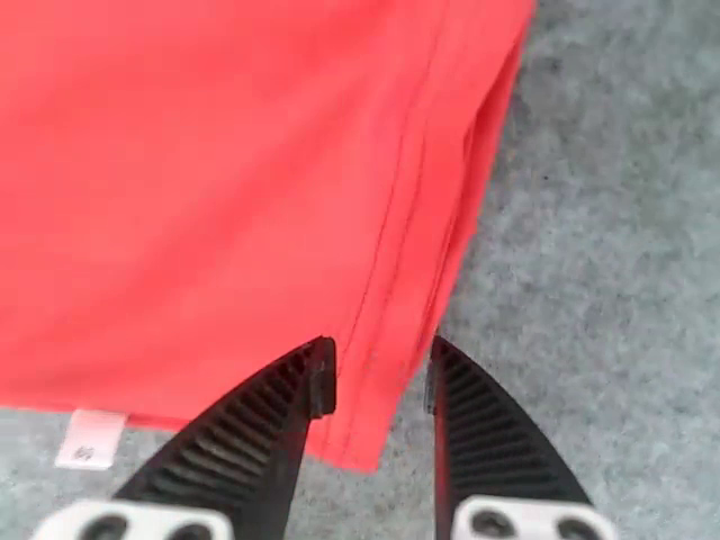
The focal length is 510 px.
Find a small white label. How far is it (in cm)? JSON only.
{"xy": [89, 440], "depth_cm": 20.0}
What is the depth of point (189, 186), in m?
0.154
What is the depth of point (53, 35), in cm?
14.4
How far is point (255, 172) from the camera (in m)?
0.151
